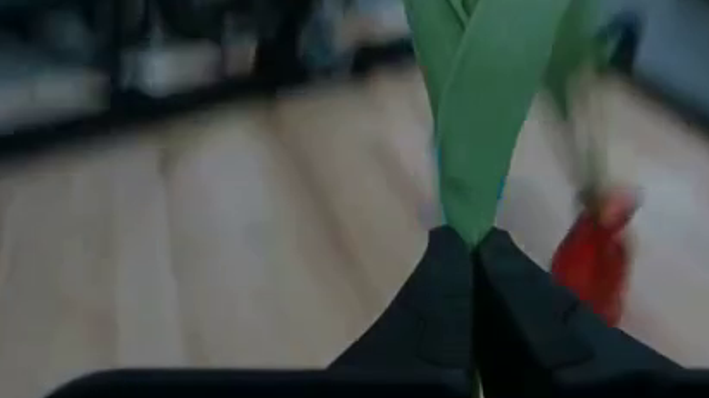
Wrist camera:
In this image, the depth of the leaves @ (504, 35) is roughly 10.6 cm.
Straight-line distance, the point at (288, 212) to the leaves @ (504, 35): 42.6 cm.
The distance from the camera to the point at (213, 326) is 43.3 cm.
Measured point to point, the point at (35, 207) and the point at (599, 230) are 50.7 cm apart.
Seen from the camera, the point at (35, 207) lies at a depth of 56.6 cm.
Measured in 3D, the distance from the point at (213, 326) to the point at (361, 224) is 14.6 cm.
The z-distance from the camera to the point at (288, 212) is 52.0 cm.
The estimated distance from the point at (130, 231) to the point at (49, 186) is 12.7 cm.
